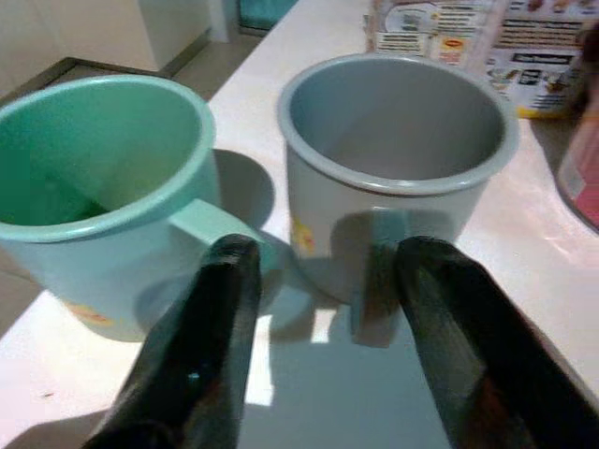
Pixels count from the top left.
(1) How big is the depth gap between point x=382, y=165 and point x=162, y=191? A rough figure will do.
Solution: Close to 84mm.
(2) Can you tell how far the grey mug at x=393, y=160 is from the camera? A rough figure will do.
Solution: Approximately 186mm.
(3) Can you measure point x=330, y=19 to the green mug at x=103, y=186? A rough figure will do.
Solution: Close to 284mm.
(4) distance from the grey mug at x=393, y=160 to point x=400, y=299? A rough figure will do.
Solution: 99mm or so.
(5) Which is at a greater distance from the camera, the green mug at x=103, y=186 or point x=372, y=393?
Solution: The green mug at x=103, y=186 lies farther out.
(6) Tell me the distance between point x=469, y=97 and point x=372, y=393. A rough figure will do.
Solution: Somewhere around 117mm.
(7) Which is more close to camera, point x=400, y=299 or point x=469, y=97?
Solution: The nearer one is point x=400, y=299.
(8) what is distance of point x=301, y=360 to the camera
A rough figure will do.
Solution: I'd estimate 151mm.
